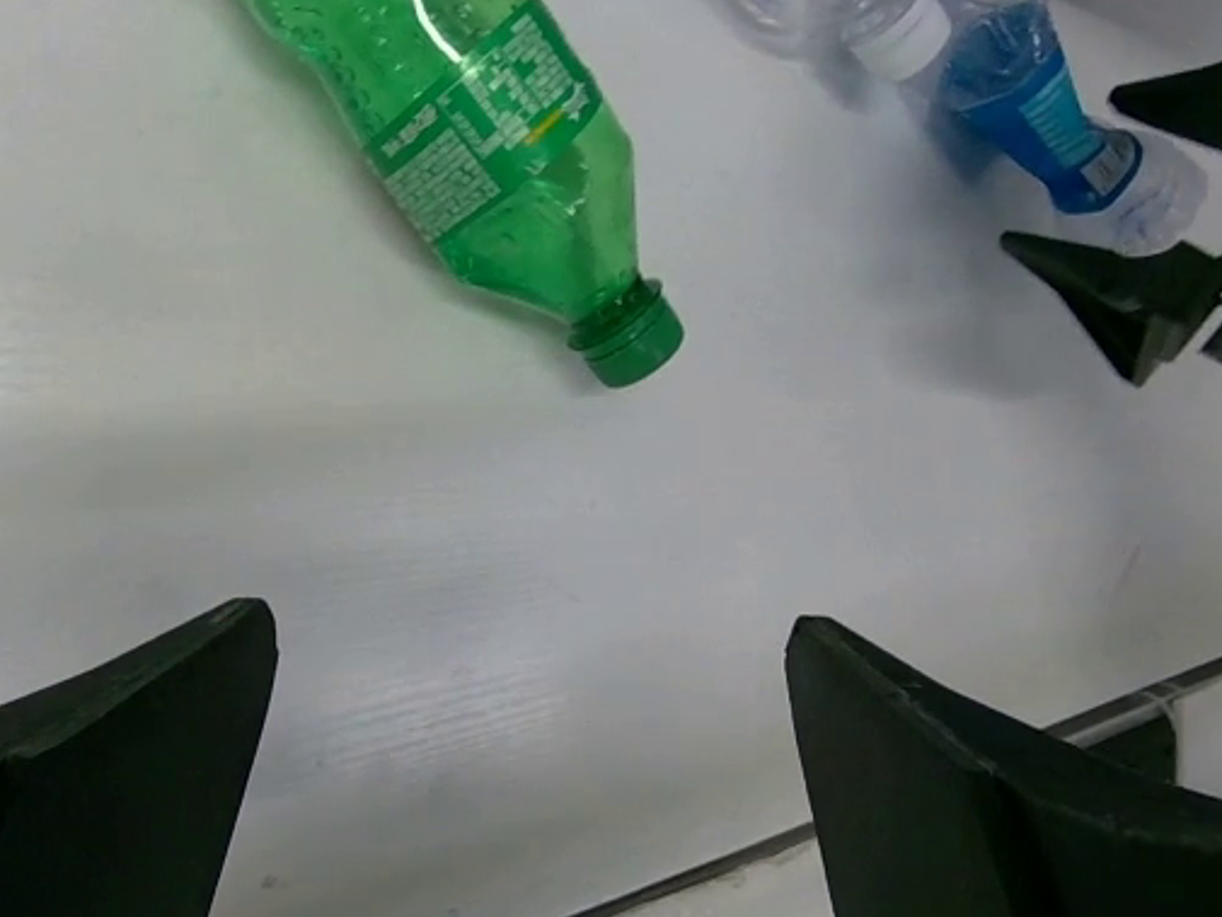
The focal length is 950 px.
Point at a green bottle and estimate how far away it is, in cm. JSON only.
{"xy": [468, 117], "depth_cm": 22.1}
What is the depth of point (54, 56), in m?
0.222
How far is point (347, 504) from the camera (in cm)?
26.9
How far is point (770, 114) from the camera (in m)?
0.345
